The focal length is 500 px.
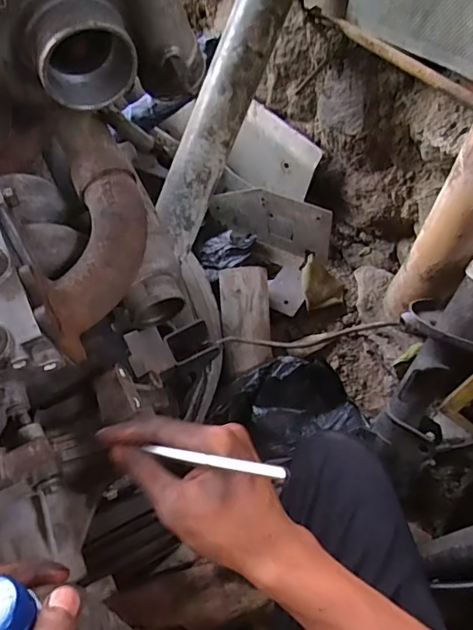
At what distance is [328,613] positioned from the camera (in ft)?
0.97

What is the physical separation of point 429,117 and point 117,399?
630 millimetres

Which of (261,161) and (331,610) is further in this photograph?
(261,161)

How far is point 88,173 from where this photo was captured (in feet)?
1.32

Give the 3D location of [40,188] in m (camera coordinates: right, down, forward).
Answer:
(-0.162, -0.105, 0.413)

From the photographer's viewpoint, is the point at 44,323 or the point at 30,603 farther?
the point at 44,323

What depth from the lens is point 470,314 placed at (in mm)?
641

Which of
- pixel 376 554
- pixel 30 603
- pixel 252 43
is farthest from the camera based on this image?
pixel 252 43

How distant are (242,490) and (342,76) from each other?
2.285 ft

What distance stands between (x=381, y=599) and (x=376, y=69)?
708 millimetres

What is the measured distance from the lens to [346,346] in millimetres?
915

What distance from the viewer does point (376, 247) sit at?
0.94 m

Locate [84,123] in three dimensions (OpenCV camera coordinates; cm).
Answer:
(-12.8, -16.2, 42.1)

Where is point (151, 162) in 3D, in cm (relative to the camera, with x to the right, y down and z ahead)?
(-18.4, -32.8, 107.6)

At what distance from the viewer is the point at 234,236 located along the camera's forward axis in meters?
1.02

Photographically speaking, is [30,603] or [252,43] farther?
[252,43]

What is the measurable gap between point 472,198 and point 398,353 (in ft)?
1.04

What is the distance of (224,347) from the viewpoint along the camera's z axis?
33.76 inches

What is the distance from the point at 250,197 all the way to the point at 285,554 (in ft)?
2.42

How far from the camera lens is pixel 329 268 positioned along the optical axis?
1028mm

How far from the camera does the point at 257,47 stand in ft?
2.25

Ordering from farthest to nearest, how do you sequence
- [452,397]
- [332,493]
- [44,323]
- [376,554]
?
[452,397], [332,493], [376,554], [44,323]

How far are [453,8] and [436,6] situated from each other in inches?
0.92
